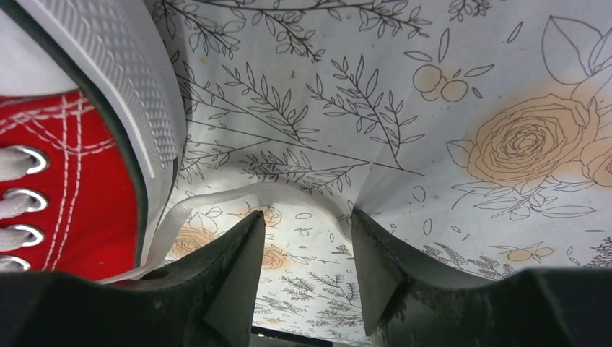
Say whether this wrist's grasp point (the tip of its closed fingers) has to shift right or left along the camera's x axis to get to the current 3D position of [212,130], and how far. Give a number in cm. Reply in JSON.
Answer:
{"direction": "left", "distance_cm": 3.7}

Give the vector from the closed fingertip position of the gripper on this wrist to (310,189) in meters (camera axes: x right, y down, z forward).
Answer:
(0.002, -0.013, -0.009)

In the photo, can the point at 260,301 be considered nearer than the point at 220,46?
No

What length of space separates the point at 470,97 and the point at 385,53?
1.29 inches

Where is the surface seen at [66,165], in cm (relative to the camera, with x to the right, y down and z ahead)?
(-6.7, -0.3, 8.5)

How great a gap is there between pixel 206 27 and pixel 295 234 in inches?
4.22

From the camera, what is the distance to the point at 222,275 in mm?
80

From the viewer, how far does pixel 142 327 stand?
4.8 cm

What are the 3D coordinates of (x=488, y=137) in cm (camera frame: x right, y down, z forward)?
(6.5, -1.4, 11.3)

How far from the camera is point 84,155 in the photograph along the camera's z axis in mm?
85

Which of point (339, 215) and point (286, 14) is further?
point (339, 215)

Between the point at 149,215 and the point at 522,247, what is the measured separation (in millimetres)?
174

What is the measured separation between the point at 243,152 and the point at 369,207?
6.2 cm

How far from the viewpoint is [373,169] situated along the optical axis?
129 millimetres

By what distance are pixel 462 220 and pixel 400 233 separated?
0.030 m

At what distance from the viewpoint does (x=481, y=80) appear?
0.098 meters

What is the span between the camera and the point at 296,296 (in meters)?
0.217

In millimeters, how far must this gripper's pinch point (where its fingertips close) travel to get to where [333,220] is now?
14

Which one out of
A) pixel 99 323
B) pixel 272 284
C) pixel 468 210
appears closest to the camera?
pixel 99 323

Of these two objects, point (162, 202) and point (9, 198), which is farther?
point (162, 202)

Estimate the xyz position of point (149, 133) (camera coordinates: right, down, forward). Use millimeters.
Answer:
(-47, -13, 92)

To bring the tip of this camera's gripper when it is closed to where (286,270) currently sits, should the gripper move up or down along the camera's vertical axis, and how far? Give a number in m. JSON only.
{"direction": "down", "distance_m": 0.039}

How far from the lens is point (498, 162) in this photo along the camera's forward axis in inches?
4.73

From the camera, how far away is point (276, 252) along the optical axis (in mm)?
180

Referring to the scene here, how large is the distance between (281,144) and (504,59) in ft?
0.261

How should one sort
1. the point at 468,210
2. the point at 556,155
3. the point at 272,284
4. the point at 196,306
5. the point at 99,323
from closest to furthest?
1. the point at 99,323
2. the point at 196,306
3. the point at 556,155
4. the point at 468,210
5. the point at 272,284

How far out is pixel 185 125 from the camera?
11.7cm
